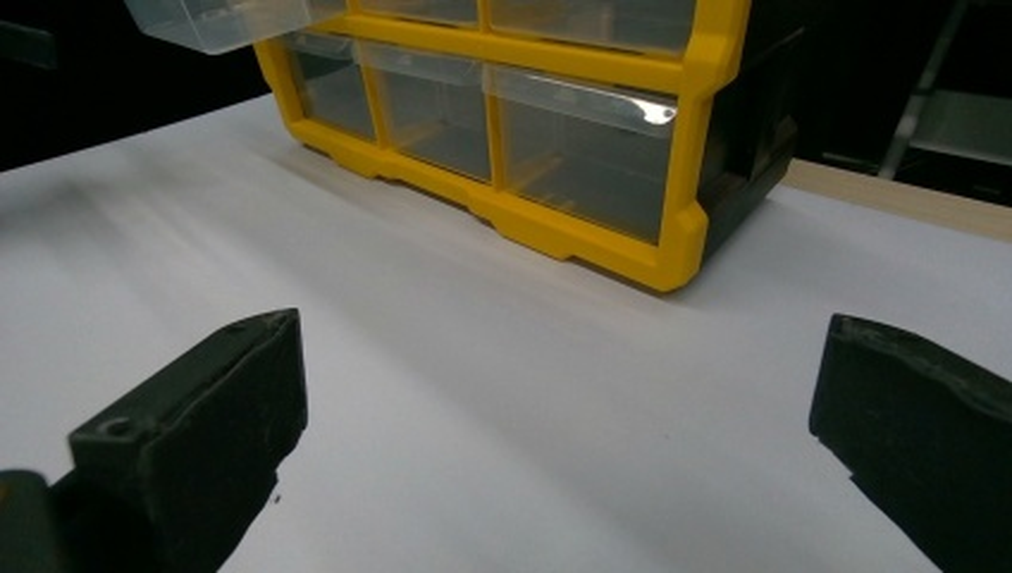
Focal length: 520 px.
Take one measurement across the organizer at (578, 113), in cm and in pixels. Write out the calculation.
Real span ≈ 38.0 cm
Edges: (306, 145), (791, 145)
Span in the image = 791 − 306 = 485 px
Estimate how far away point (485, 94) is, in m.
0.30
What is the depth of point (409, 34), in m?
0.31
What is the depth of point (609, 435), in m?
0.22
